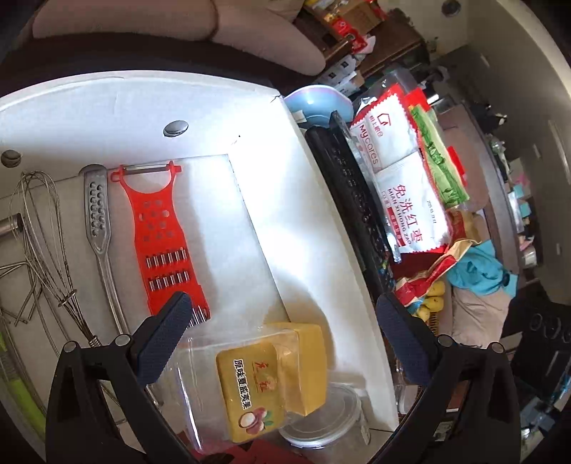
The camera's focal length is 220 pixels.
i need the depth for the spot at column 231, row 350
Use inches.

around 4.8 inches

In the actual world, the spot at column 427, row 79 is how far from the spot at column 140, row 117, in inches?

around 117.1 inches

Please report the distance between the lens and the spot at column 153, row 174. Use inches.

around 6.7 inches

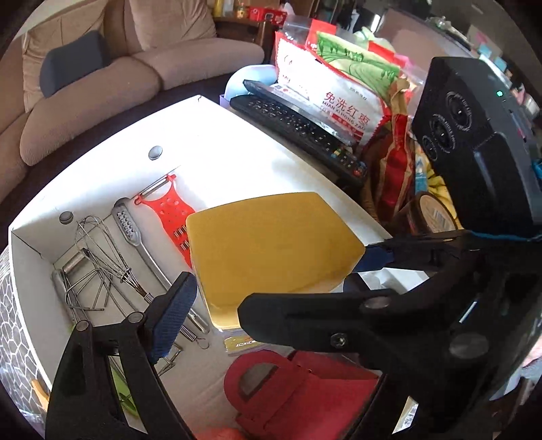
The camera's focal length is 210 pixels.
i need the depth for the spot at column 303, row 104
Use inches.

around 9.5 inches

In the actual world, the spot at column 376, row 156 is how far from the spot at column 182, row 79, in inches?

around 32.3 inches

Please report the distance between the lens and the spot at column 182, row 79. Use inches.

around 26.4 inches

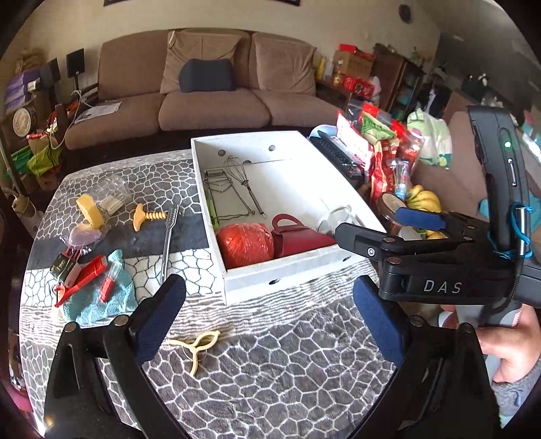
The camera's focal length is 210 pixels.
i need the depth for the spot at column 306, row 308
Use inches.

around 13.3 inches

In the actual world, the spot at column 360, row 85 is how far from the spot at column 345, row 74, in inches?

around 7.3 inches

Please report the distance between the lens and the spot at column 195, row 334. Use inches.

around 10.8 inches

